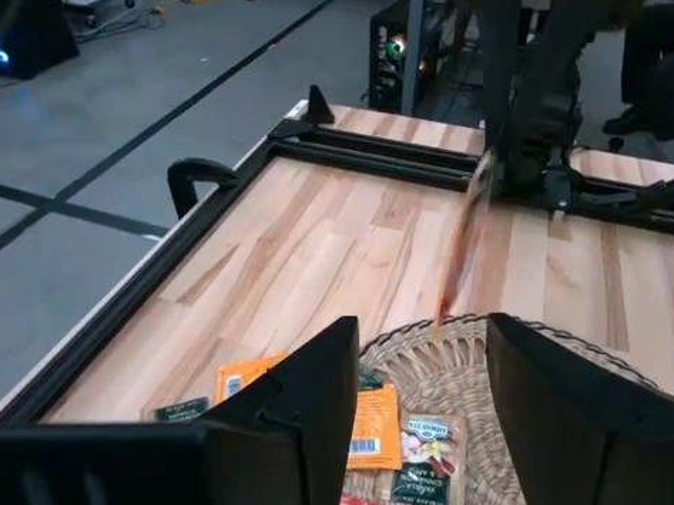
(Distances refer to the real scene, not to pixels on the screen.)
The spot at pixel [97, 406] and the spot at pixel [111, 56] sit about 341 centimetres from each other.
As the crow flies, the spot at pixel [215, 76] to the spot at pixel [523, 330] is 319 centimetres.
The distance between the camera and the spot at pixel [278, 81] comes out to 290 centimetres.
